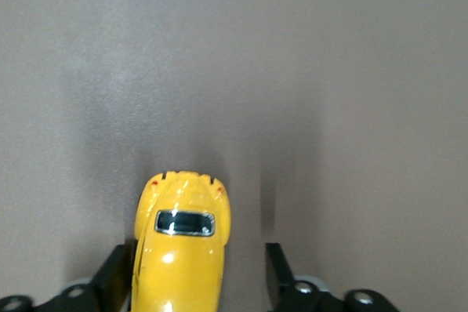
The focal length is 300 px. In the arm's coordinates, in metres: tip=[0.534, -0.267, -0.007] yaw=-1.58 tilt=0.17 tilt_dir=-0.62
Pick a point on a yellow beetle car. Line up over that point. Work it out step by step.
Yellow beetle car: at (183, 219)
Where the gripper would land: (199, 253)
Gap right in the picture ≈ -0.008 m
Gap up in the picture ≈ 0.027 m
Picture right, in the arm's axes = (cos(yaw), sin(yaw)) = (cos(-1.58), sin(-1.58)) = (-0.009, -1.000)
Picture up, in the arm's axes = (-sin(yaw), cos(yaw)) = (1.000, -0.009)
Move = gap right * picture right + gap up * picture up = -0.008 * (-0.009, -1.000) + 0.027 * (1.000, -0.009) = (0.027, 0.008) m
New position = tip + move = (0.534, -0.267) + (0.027, 0.008) = (0.561, -0.259) m
Distance to move = sqrt(0.027^2 + 0.008^2) = 0.028 m
Lined up to begin with (within 0.02 m)? 0.028 >= 0.02, so no
